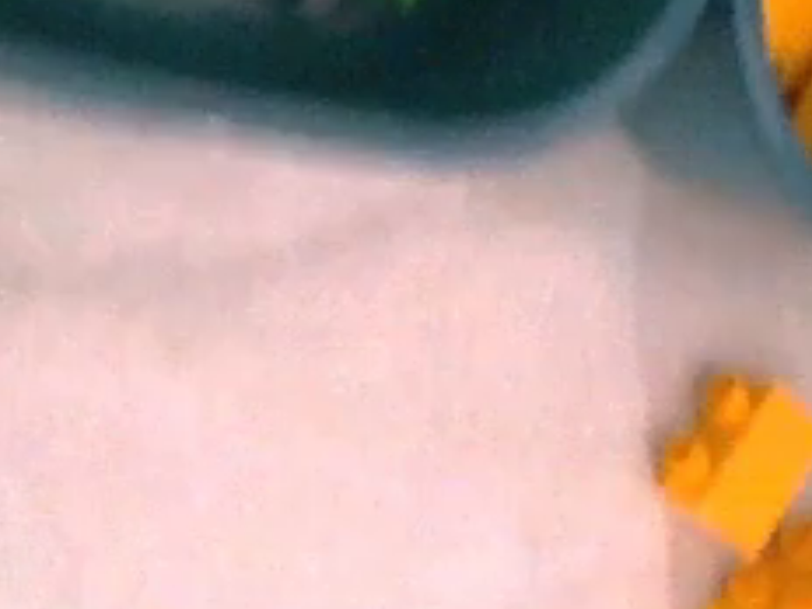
**Question:** Which direction, right or left, would you tug the small yellow brick near column 736, row 470 to get it farther from the middle of the image?
**Answer:** right

**Question:** Which side of centre would the small yellow brick near column 736, row 470 appear on in a copy of this photo wrongly mirrored left-to-right twice, right or left?
**Answer:** right

